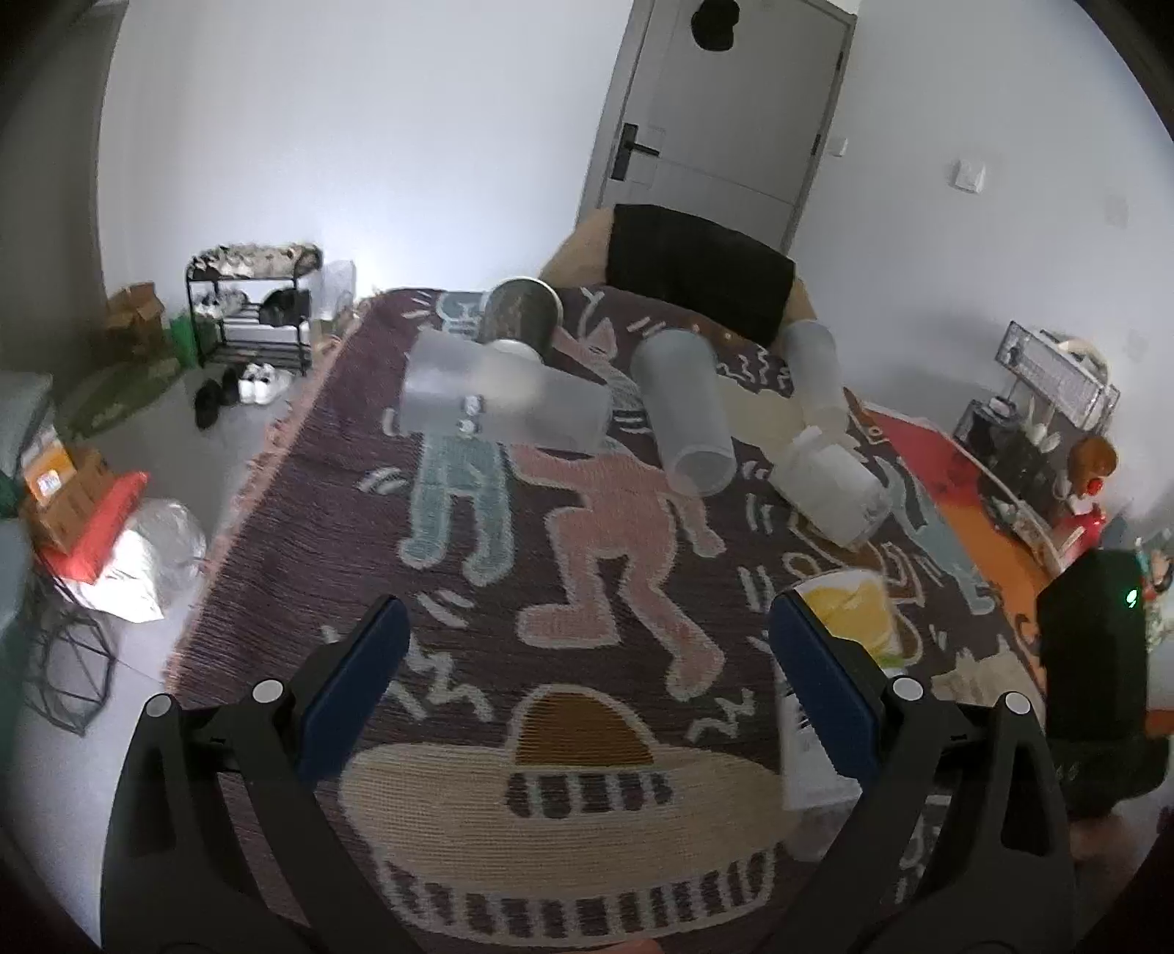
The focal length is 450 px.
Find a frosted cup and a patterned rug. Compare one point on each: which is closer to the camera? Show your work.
Frosted cup: at (674, 372), depth ~ 38.3 cm
Patterned rug: at (564, 770), depth ~ 18.0 cm
Comparison: 18.0 < 38.3
Closer: patterned rug
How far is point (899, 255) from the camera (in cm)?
101.2
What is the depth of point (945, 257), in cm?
83.3
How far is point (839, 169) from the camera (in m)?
1.24
